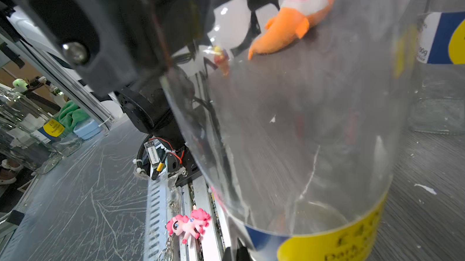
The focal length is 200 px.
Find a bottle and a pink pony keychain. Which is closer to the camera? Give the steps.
Bottle: pixel (23, 117), depth ≈ 59.2 cm
Pink pony keychain: pixel (191, 225), depth ≈ 25.7 cm
Comparison: 25.7 < 59.2
Answer: pink pony keychain
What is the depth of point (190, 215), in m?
0.267
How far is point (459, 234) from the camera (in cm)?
15.6
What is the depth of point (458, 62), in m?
0.147
